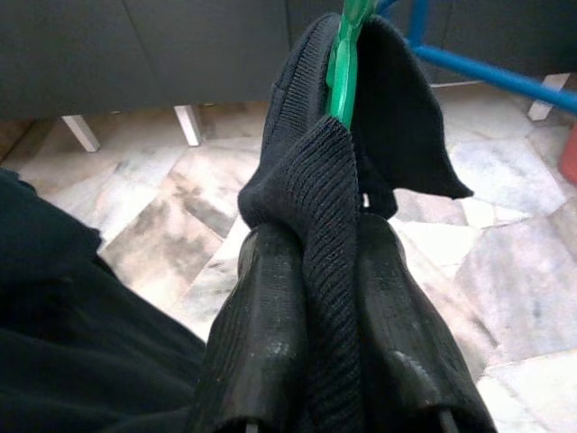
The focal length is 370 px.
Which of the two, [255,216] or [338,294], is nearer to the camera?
[338,294]

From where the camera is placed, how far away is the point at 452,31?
0.866 meters

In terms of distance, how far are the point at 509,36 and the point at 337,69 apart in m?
1.011

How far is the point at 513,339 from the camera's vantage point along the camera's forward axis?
751 mm

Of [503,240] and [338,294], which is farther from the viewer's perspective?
[503,240]

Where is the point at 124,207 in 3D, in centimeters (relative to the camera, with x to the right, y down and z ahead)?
(-52.0, -2.2, 112.5)

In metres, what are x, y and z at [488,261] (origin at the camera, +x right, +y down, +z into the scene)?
(0.474, 0.112, 0.871)

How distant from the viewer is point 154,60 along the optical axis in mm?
955

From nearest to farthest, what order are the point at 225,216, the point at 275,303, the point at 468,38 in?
1. the point at 275,303
2. the point at 468,38
3. the point at 225,216

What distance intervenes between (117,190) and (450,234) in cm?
101.9

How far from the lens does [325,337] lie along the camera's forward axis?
0.061 m

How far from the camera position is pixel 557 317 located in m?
0.769

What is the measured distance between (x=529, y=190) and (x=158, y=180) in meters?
1.115

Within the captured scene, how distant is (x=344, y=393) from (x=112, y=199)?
1245mm

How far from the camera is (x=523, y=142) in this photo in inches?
43.94

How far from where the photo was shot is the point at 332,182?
68mm

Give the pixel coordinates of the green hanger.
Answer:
(343, 63)

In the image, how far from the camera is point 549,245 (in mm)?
878
